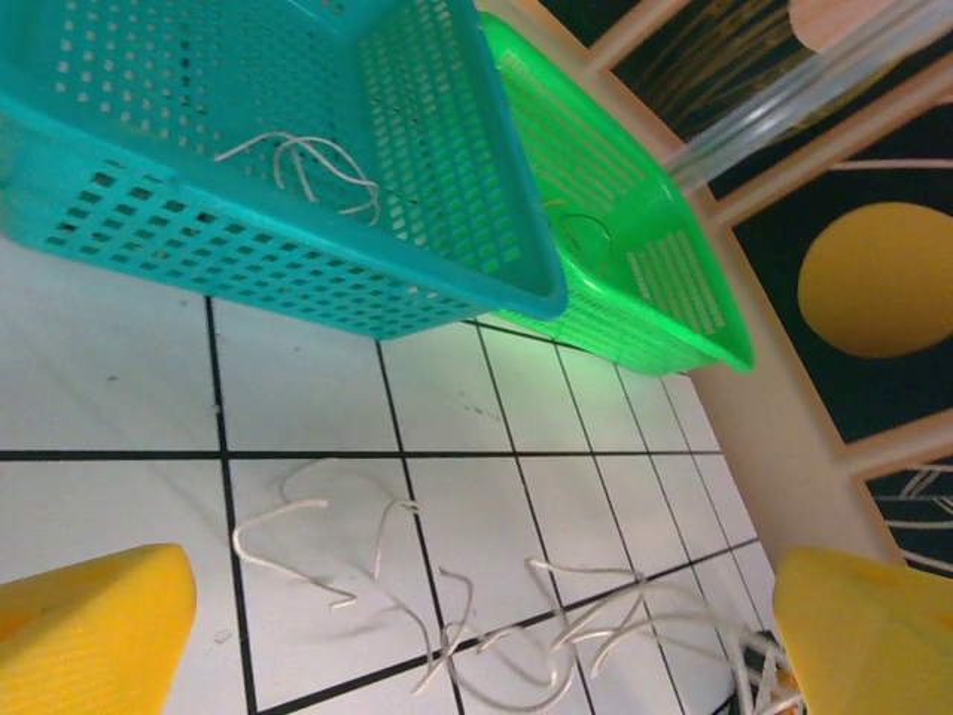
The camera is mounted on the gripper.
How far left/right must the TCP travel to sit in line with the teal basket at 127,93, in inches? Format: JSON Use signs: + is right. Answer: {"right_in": -6.9}
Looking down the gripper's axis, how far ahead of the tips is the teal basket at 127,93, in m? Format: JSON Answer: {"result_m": 0.248}
